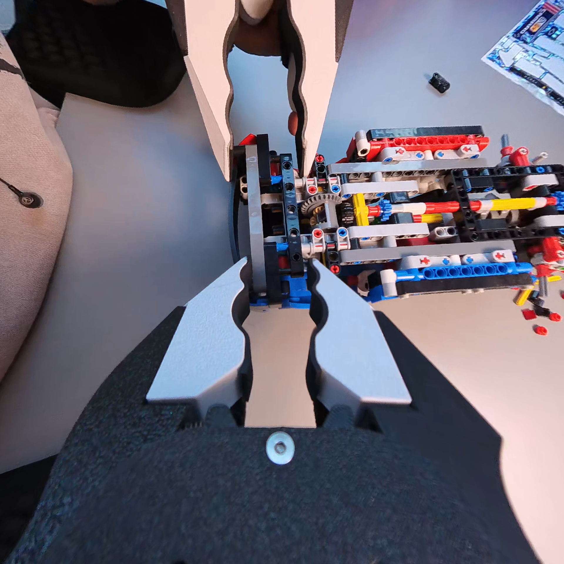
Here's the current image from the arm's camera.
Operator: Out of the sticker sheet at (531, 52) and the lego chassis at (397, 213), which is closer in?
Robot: The lego chassis
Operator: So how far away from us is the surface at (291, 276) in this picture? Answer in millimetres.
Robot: About 145 millimetres
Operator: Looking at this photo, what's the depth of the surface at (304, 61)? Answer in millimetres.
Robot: About 134 millimetres
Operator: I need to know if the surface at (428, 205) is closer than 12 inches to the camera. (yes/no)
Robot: Yes
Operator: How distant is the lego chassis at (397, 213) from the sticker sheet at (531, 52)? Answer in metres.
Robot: About 0.343 metres
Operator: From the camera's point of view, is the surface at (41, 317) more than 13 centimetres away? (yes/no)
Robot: Yes
